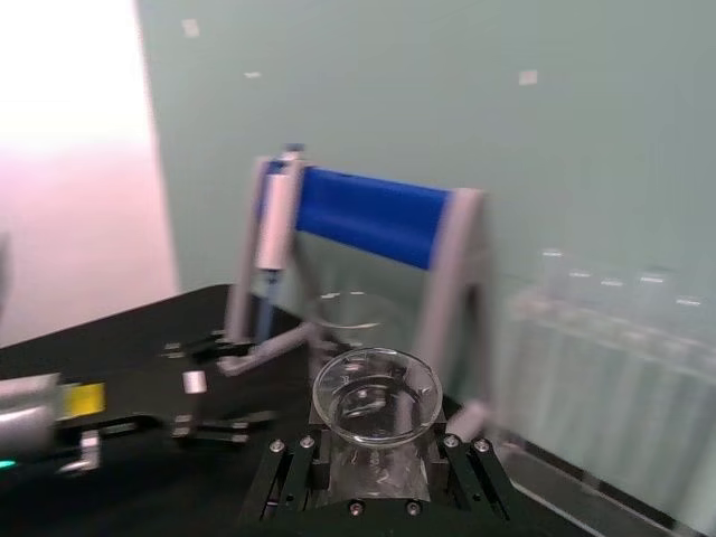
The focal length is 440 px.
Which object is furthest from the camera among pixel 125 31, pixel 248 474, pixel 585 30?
pixel 125 31

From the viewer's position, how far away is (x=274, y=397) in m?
0.529

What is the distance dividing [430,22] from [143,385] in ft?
1.366

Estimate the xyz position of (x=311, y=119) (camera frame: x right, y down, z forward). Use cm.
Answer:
(-5.8, -19.9, 58.5)

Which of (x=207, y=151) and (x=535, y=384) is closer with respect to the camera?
(x=535, y=384)

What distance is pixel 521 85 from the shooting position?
0.383 meters

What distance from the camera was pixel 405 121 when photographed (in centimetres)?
48.2

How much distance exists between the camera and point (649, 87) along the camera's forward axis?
0.319 metres

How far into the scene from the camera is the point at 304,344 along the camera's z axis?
644 mm

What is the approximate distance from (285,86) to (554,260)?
0.438 m

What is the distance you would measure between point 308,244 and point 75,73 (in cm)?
57.0

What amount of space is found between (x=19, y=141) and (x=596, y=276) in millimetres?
932

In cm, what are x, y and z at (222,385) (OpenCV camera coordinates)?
(-16.6, 14.6, 55.0)

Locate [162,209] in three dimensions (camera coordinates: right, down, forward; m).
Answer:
(-0.434, -0.133, 0.990)

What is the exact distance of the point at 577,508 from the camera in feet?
1.268

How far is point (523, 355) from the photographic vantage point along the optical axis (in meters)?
0.395

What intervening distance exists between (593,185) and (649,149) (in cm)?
4.7

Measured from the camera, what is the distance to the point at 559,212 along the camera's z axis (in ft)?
1.277

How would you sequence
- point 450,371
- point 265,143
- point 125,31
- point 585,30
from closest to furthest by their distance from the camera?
point 585,30
point 450,371
point 265,143
point 125,31

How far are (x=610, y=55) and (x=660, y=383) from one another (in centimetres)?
26.8

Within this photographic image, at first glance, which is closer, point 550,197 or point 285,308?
point 550,197

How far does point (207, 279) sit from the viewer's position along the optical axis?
0.933 meters

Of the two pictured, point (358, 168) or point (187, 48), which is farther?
point (187, 48)
